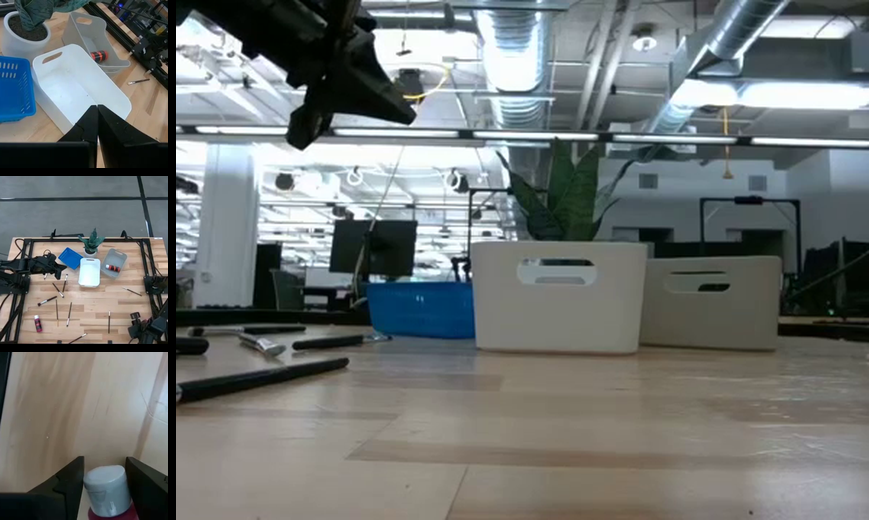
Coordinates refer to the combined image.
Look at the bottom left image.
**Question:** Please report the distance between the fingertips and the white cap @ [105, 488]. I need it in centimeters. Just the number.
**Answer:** 2.8

